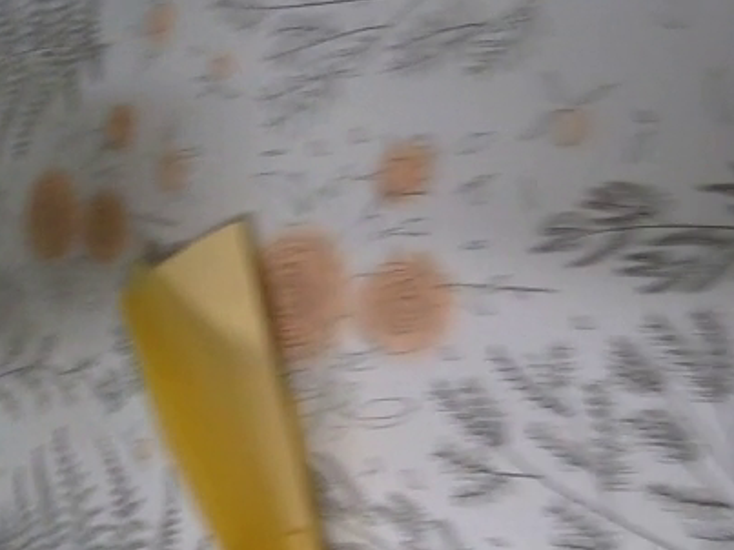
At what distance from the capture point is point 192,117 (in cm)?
26.3

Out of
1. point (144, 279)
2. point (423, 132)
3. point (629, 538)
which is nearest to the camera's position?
point (629, 538)

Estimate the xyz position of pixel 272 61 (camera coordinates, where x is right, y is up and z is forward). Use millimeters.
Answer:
(-31, 70, 242)

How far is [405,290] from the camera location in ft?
0.66

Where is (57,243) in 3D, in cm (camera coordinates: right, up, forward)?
(-13.2, 1.3, 30.8)

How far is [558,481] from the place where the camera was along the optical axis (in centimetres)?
17.1

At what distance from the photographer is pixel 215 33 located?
25.9 cm

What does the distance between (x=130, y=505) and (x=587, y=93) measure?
216mm

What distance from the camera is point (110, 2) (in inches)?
11.77

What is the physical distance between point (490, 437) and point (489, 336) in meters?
0.03

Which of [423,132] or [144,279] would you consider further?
[144,279]

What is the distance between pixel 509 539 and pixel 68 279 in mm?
215

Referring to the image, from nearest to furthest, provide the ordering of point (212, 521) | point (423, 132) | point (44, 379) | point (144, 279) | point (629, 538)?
point (629, 538) < point (423, 132) < point (212, 521) < point (144, 279) < point (44, 379)

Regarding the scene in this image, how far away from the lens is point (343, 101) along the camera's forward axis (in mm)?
222

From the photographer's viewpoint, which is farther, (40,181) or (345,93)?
(40,181)

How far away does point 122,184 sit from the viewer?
28.4 centimetres

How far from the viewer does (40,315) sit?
1.024ft

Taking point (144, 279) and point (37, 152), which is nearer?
point (144, 279)

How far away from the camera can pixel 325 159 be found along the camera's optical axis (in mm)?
224

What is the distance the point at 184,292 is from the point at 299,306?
0.163 ft

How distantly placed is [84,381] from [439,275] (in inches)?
6.68

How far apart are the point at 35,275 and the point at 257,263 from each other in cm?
13.6

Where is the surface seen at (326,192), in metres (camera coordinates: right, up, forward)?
(-0.012, 0.025, 0.223)
